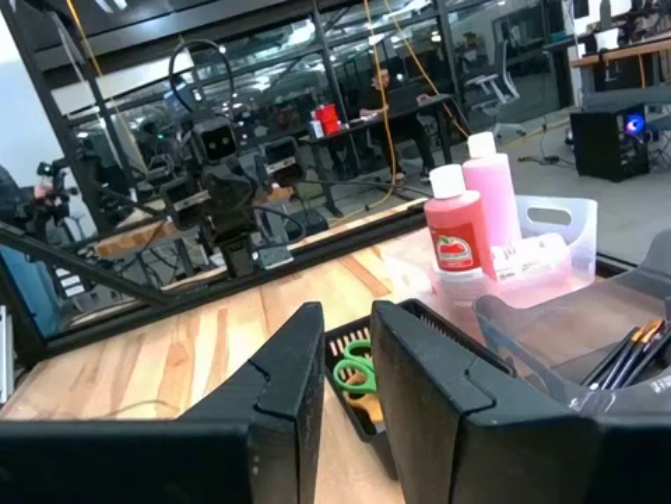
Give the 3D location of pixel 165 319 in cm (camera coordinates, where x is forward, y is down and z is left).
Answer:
(73.1, 11.0, 27.7)

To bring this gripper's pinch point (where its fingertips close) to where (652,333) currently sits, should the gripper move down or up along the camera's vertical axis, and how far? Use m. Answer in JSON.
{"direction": "down", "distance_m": 0.045}

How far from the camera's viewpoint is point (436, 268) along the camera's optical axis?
43.8 centimetres

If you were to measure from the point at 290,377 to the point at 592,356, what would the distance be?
1.243 ft

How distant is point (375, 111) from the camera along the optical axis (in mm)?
4157

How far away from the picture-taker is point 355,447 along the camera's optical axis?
35.5 cm

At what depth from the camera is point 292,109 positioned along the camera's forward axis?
4.025 metres

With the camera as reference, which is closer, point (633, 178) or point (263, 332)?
point (263, 332)

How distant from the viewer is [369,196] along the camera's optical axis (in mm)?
4566

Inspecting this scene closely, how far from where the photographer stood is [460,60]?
4.417 meters

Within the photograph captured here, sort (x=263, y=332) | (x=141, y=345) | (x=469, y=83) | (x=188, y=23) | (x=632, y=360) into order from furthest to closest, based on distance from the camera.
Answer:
(x=469, y=83), (x=188, y=23), (x=141, y=345), (x=263, y=332), (x=632, y=360)

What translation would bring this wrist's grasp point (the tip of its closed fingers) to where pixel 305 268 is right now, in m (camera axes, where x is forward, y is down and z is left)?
(0.668, 0.009, 0.057)

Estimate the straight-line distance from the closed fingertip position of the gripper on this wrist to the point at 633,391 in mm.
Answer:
204

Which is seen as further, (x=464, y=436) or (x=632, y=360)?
(x=632, y=360)

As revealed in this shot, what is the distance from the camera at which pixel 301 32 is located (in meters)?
3.920

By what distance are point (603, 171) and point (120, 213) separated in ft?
10.861

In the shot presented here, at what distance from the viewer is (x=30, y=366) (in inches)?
27.50

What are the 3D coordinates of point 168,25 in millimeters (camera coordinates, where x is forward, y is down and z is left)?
(3724, -1883, 1396)

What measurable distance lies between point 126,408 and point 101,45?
4.039 metres

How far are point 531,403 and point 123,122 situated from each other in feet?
12.928

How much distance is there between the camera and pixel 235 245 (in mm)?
743

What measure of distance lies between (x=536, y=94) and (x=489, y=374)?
521.4 cm

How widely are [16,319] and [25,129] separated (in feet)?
9.213

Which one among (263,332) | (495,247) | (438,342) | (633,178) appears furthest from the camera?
(633,178)

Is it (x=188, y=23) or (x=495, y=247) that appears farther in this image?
(x=188, y=23)

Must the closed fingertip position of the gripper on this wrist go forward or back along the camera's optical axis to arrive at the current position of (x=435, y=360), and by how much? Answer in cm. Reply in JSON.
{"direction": "back", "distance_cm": 3.4}

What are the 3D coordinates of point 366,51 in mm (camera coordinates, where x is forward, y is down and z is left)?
(4066, -1779, -273)
